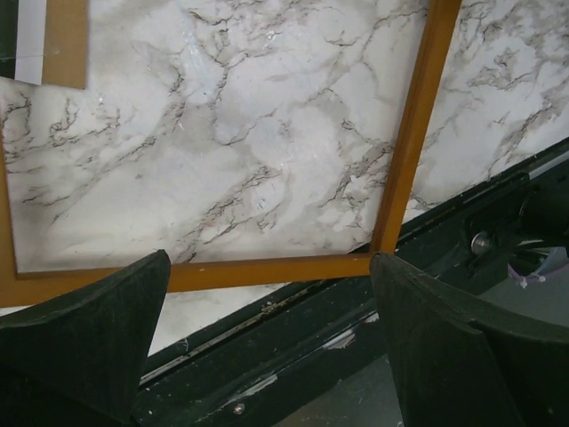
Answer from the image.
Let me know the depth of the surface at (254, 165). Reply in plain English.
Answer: The surface at (254, 165) has a depth from the camera of 30.2 cm.
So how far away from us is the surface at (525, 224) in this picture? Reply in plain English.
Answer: In camera coordinates, the surface at (525, 224) has a depth of 42.1 cm.
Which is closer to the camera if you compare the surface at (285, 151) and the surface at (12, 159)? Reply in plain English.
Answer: Of the surface at (285, 151) and the surface at (12, 159), the shallower in depth is the surface at (12, 159).
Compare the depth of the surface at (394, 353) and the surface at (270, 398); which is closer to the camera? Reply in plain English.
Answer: Of the surface at (394, 353) and the surface at (270, 398), the one in front from the camera's view is the surface at (394, 353).
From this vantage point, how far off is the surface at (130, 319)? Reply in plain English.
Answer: Along the camera's viewing axis, the surface at (130, 319) is 10.9 cm out.
